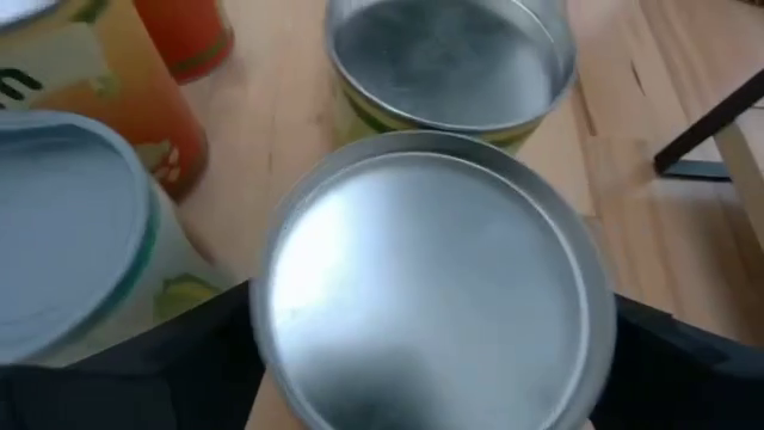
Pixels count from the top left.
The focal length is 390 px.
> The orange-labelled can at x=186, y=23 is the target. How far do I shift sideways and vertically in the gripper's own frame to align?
4.1 inches left and 3.1 inches up
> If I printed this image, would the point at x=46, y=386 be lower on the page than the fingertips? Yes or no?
yes
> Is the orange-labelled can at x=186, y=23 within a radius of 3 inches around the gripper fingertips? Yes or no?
no
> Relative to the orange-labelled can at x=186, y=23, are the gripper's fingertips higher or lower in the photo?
lower
